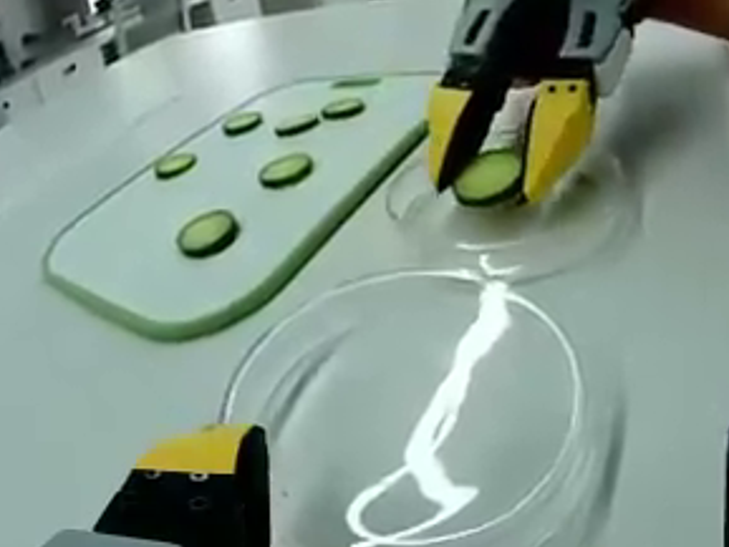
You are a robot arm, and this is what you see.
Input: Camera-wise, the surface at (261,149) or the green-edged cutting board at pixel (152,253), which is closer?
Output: The green-edged cutting board at pixel (152,253).
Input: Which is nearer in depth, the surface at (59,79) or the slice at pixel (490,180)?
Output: The slice at pixel (490,180).
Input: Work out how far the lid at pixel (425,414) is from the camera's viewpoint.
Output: About 0.15 metres.
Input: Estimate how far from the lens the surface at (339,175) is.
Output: About 0.28 metres.
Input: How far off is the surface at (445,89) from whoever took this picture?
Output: About 0.23 metres.
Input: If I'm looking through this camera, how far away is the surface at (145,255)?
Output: About 0.27 metres.
